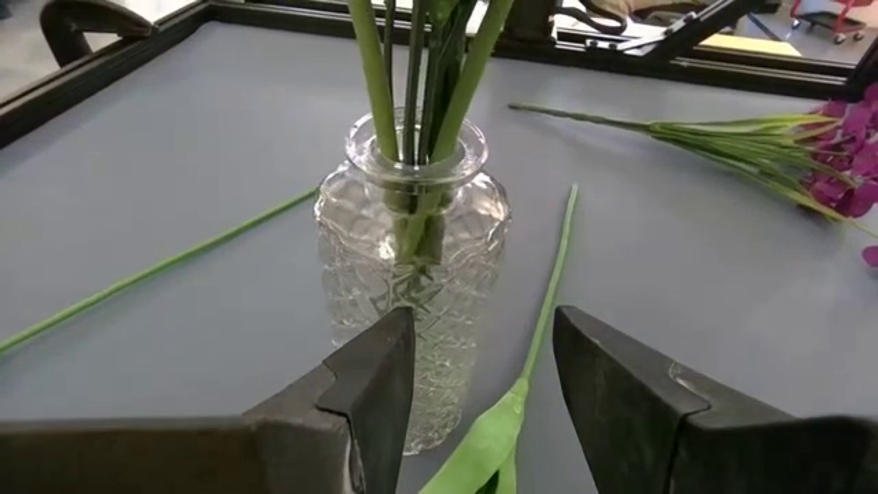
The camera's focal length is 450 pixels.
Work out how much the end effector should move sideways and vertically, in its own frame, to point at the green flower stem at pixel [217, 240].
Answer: 14.6 centimetres left, 2.9 centimetres down
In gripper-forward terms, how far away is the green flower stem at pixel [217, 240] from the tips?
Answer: about 15.4 centimetres
